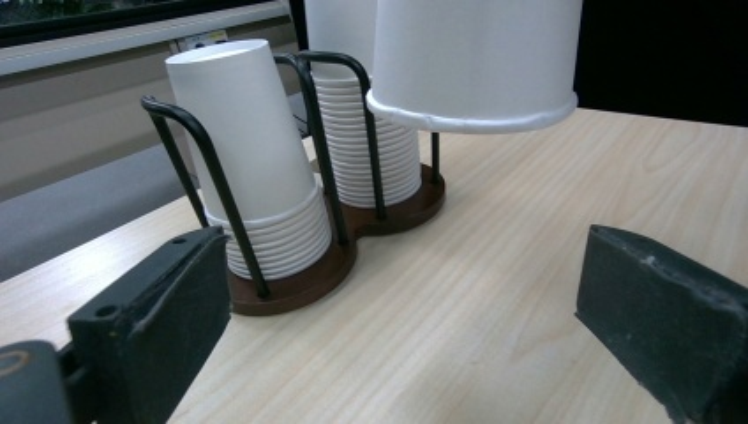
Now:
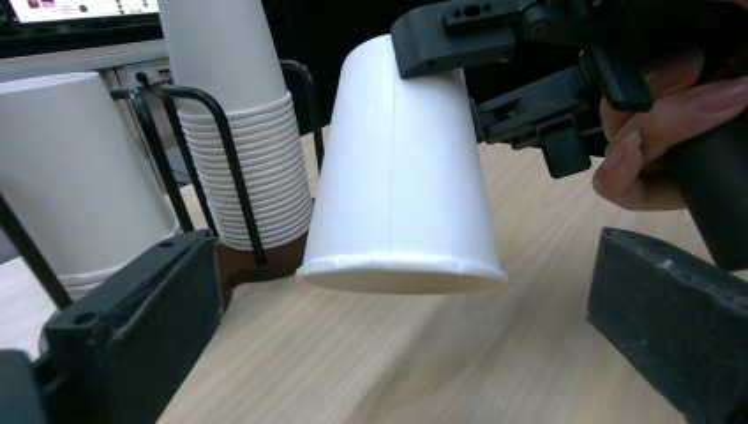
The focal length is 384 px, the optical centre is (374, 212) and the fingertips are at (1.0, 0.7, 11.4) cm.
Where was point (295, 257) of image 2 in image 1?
[410, 213]
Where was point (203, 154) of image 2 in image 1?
[335, 116]
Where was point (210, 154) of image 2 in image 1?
[342, 116]
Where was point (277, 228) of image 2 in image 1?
[396, 187]
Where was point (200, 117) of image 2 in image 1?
[338, 81]
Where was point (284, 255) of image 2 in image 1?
[401, 211]
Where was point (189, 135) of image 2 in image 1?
[322, 98]
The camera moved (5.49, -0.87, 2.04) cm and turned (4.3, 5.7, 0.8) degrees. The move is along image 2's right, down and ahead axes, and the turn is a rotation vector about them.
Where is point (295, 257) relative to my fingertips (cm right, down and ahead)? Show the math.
Match in image 1: (410, 213)
Lens distortion: small
Corrected for the turn = (410, 213) rotated by (-4.3, -5.7, -0.8) degrees = (372, 242)
Parallax in x = 372 - 295 = 77 px
Pixels from centre = 372 - 374 = -2 px
Depth = (focal length × move right - pixels from centre × move ahead) / parallax = (384 × 5.49 - (-2) × 2.04) / 77 = (2108.16 - (-4.08)) / 77 = 2112.24 / 77 = 27.4 cm
Right of the camera = (x - centre x) × depth / focal length = (295 - 374) × 27.4 / 384 = -5.6 cm
Down from the camera = (y - centre y) × depth / focal length = (257 - 212) × 27.4 / 384 = 3.2 cm
Offset = (right, down, depth) - fingertips = (-5.6, 3.2, 27.4) - (1.0, 0.7, 11.4) = (-6.6, 2.5, 16.0) cm
Between the fingers? no
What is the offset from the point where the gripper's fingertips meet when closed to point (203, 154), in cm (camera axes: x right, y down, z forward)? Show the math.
Match in image 1: (335, 116)
Lens distortion: small
Corrected for the turn = (335, 116) rotated by (-4.3, -5.7, -0.8) degrees = (296, 146)
Parallax in x = 296 - 203 = 93 px
Pixels from centre = 296 - 374 = -78 px
Depth = (focal length × move right - pixels from centre × move ahead) / parallax = (384 × 5.49 - (-78) × 2.04) / 93 = (2108.16 - (-159.12)) / 93 = 2267.28 / 93 = 24.4 cm
Right of the camera = (x - centre x) × depth / focal length = (203 - 374) × 24.4 / 384 = -10.9 cm
Down from the camera = (y - centre y) × depth / focal length = (154 - 212) × 24.4 / 384 = -3.7 cm
Offset = (right, down, depth) - fingertips = (-10.9, -3.7, 24.4) - (1.0, 0.7, 11.4) = (-11.9, -4.4, 13.0) cm
Between the fingers? no
